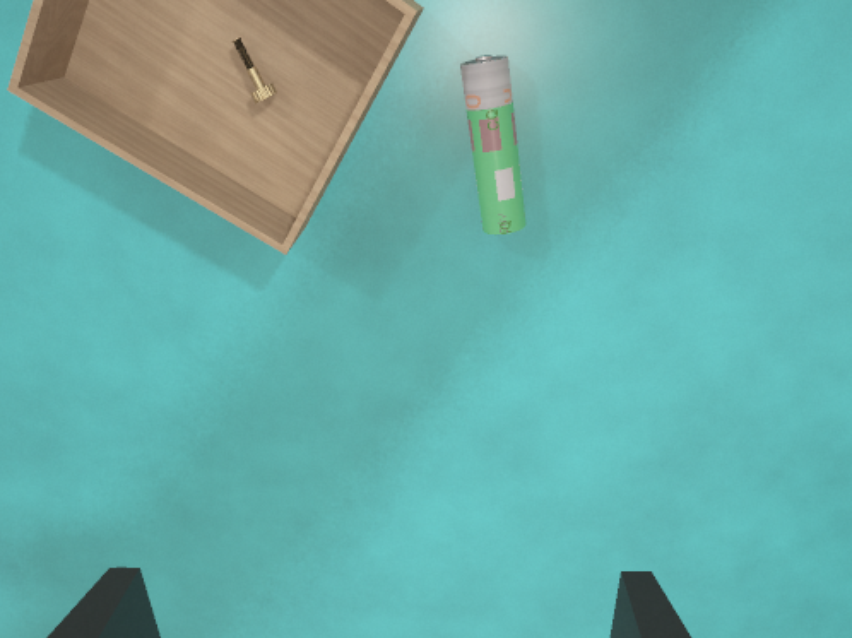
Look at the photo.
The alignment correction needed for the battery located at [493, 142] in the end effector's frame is 2.4 centimeters right and 2.0 centimeters up.
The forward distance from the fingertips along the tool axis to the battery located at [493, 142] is 22.0 centimeters.
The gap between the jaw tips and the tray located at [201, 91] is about 25.8 centimeters.
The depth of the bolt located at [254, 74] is 27.7 centimeters.
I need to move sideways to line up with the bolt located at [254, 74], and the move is 6.8 centimeters left.
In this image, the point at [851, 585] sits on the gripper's right.
